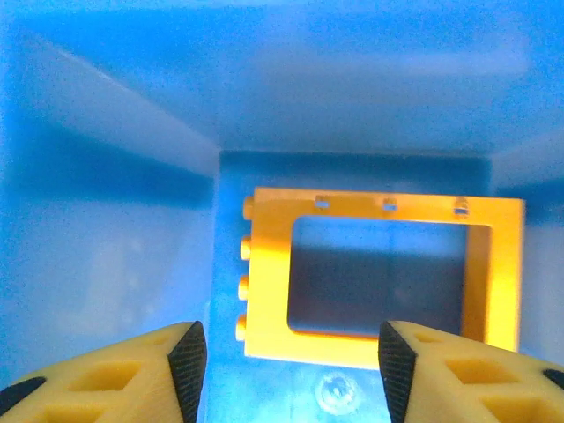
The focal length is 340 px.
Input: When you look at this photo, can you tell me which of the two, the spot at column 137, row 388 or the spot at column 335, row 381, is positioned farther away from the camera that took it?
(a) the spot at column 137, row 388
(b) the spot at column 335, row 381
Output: (b) the spot at column 335, row 381
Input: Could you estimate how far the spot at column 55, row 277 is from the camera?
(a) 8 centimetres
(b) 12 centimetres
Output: (a) 8 centimetres
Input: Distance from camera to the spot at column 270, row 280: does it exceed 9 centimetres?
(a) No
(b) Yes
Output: (b) Yes
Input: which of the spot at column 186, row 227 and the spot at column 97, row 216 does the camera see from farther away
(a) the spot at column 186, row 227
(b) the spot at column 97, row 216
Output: (a) the spot at column 186, row 227
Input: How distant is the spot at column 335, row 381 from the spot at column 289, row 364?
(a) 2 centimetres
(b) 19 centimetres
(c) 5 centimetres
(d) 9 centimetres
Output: (a) 2 centimetres
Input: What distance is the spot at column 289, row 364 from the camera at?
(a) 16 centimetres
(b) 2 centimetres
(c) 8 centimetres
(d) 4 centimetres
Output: (a) 16 centimetres
